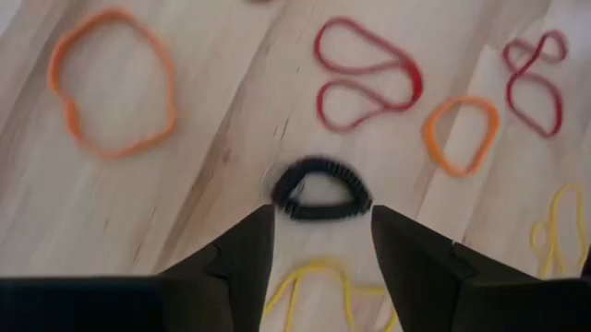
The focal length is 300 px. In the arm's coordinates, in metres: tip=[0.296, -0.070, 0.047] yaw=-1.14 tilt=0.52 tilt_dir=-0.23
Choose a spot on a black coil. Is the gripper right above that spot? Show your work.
Black coil: at (310, 165)
Spot straight below the gripper: (285, 209)
Error right in the image ≈ 0.015 m
Error up in the image ≈ 0.024 m
Image right, in the arm's axes = (cos(yaw), sin(yaw)) = (cos(-1.14), sin(-1.14)) = (0.418, -0.909)
Image up, in the arm's axes = (-sin(yaw), cos(yaw)) = (0.909, 0.418)
Move = error right × image right + error up × image up = 0.015 × (0.418, -0.909) + 0.024 × (0.909, 0.418) = (0.028, -0.004) m
New position = tip + move = (0.296, -0.070) + (0.028, -0.004) = (0.324, -0.074) m
Distance to move = √(0.028² + (-0.004)²) = 0.028 m
Lined up (within 0.02 m)? 0.028 ≥ 0.02, so no
